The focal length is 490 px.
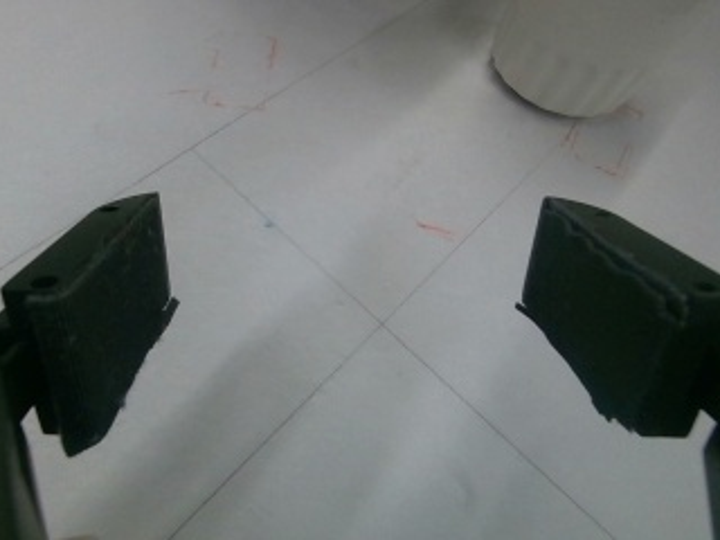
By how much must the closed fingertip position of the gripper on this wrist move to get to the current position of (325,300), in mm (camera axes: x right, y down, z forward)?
(-6, 14, 46)

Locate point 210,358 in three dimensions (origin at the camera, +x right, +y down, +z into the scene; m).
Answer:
(-0.043, 0.026, 0.138)

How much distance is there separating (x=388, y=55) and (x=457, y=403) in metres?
0.149

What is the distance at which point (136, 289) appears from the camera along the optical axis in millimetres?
85

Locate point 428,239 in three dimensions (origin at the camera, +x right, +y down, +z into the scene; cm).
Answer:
(2.3, -1.0, 17.2)

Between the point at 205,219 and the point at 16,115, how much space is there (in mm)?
82

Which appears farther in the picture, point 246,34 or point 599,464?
point 246,34

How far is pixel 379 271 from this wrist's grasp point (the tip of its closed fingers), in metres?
0.056

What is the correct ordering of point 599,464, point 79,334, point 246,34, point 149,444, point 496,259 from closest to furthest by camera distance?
point 79,334 < point 149,444 < point 599,464 < point 496,259 < point 246,34

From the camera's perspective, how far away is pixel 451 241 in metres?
0.173

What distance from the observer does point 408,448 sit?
0.137 m

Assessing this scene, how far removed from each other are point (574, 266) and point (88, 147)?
15.8 centimetres

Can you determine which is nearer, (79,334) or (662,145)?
(79,334)

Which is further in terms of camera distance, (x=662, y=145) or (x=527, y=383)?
(x=662, y=145)

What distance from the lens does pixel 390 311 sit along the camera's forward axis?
6.15 inches

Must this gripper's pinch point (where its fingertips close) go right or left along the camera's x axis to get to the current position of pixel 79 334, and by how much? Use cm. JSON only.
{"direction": "left", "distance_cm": 3.5}

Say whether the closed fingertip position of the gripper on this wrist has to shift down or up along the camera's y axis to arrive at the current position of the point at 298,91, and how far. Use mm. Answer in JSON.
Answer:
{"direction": "up", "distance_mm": 67}

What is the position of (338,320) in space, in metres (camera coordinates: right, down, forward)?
(-0.007, 0.016, 0.151)

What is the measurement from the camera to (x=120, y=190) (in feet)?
0.518

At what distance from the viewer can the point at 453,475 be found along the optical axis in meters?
0.136

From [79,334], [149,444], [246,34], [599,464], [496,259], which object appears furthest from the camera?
[246,34]

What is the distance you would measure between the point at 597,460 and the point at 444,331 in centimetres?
5.5

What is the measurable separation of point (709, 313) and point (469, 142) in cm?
13.8

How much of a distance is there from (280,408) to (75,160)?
0.110m

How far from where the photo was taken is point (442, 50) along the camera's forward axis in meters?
0.221

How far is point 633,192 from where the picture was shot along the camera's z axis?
0.199m

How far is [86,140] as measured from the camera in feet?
0.540
